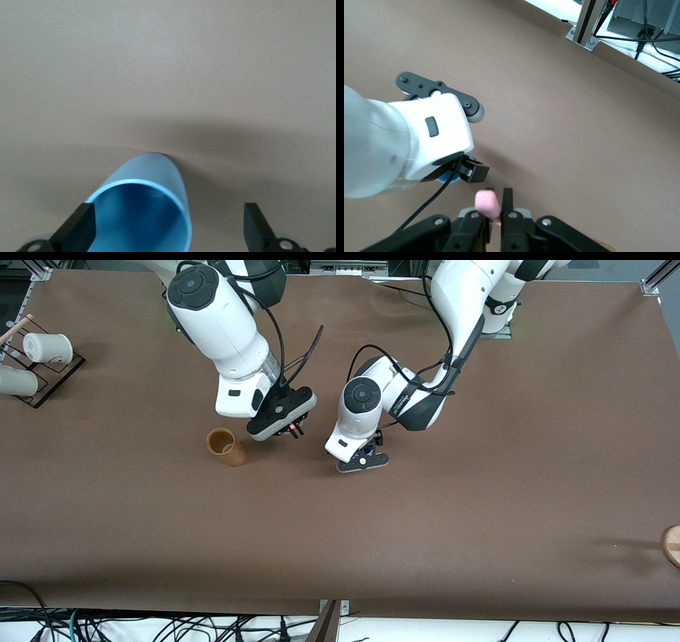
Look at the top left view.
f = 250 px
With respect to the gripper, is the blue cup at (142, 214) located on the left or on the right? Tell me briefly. Pretty sure it's left.
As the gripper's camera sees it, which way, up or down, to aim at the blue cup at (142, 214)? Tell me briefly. Direction: down.
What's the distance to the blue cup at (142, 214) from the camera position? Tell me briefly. Looks like 9.9 inches.
